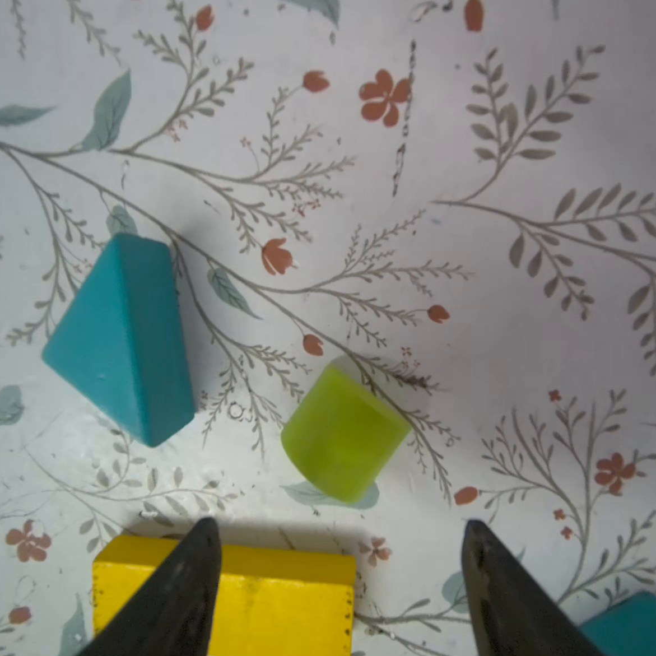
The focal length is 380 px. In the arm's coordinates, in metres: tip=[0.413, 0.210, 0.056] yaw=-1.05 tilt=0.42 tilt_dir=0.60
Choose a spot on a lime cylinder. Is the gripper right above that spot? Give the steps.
Lime cylinder: pixel (343, 432)
Going straight down, the gripper lands at: (346, 496)
Error right in the image ≈ -0.001 m
Error up in the image ≈ 0.020 m
Image right, in the arm's axes = (cos(yaw), sin(yaw)) = (cos(-1.05), sin(-1.05)) = (0.498, -0.867)
Image up, in the arm's axes = (-sin(yaw), cos(yaw)) = (0.867, 0.498)
Move = error right * image right + error up * image up = -0.001 * (0.498, -0.867) + 0.020 * (0.867, 0.498) = (0.017, 0.011) m
Target = tip + move = (0.413, 0.210) + (0.017, 0.011) = (0.430, 0.221) m
Distance to move = sqrt(0.017^2 + 0.011^2) = 0.02025 m
Lined up (within 0.02 m)? 0.02025 >= 0.02, so no
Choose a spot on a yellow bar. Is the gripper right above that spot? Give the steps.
Yellow bar: pixel (284, 603)
Going straight down, the gripper lands at: (346, 496)
Error right in the image ≈ -0.020 m
Error up in the image ≈ -0.036 m
Image right, in the arm's axes = (cos(yaw), sin(yaw)) = (cos(-1.05), sin(-1.05)) = (0.498, -0.867)
Image up, in the arm's axes = (-sin(yaw), cos(yaw)) = (0.867, 0.498)
Move = error right * image right + error up * image up = -0.020 * (0.498, -0.867) + (-0.036) * (0.867, 0.498) = (-0.041, -0.001) m
Target = tip + move = (0.413, 0.210) + (-0.041, -0.001) = (0.372, 0.209) m
Distance to move = sqrt((-0.041)^2 + (-0.001)^2) = 0.041 m
Lined up (within 0.02 m)? 0.041 >= 0.02, so no
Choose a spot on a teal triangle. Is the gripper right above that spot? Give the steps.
Teal triangle: pixel (116, 346)
Going straight down, the gripper lands at: (346, 496)
Error right in the image ≈ -0.066 m
Error up in the image ≈ 0.045 m
Image right, in the arm's axes = (cos(yaw), sin(yaw)) = (cos(-1.05), sin(-1.05)) = (0.498, -0.867)
Image up, in the arm's axes = (-sin(yaw), cos(yaw)) = (0.867, 0.498)
Move = error right * image right + error up * image up = -0.066 * (0.498, -0.867) + 0.045 * (0.867, 0.498) = (0.006, 0.080) m
Target = tip + move = (0.413, 0.210) + (0.006, 0.080) = (0.419, 0.290) m
Distance to move = sqrt(0.006^2 + 0.080^2) = 0.080 m
Lined up (within 0.02 m)? 0.080 >= 0.02, so no
